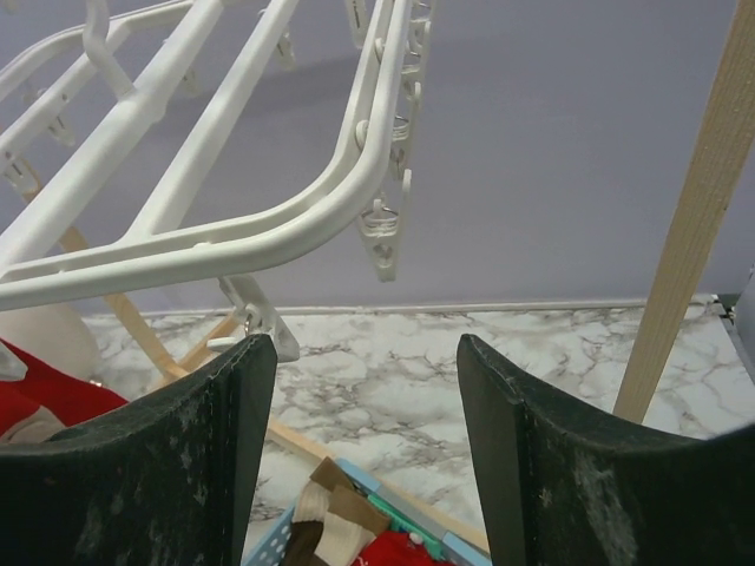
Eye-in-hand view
Would the red sock at 72,400 be described as being to the right of the gripper? (yes/no) -> no
Are the jaws located left of the white clip at 253,309 in this frame? (yes/no) -> no
Camera-relative depth: does the white clip at 253,309 move closer or farther to get to the red sock at 72,400? -> farther
Which direction on screen, down or up, brings the red sock at 72,400 to the white clip at 253,309? -> up
